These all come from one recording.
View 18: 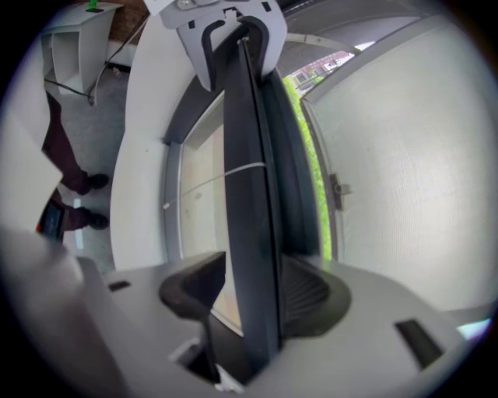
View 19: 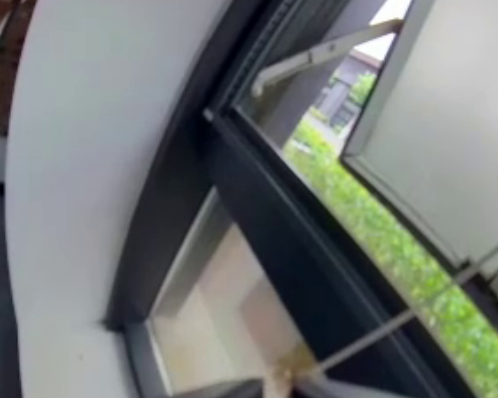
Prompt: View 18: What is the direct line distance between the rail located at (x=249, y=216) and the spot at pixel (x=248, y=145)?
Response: ~8.6cm

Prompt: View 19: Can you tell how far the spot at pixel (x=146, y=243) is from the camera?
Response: ~57.2cm

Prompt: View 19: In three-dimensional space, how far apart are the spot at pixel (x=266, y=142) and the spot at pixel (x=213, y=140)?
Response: ~10.7cm

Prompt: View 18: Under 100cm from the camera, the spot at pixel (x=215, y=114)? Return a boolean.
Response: True

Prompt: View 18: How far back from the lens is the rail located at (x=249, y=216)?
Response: ~13.0cm

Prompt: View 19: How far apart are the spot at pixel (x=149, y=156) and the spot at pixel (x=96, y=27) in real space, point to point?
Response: ~23.0cm

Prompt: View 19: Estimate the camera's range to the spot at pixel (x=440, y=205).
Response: ~42.0cm

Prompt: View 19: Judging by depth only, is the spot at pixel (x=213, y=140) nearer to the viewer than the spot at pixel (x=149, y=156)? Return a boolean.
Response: True

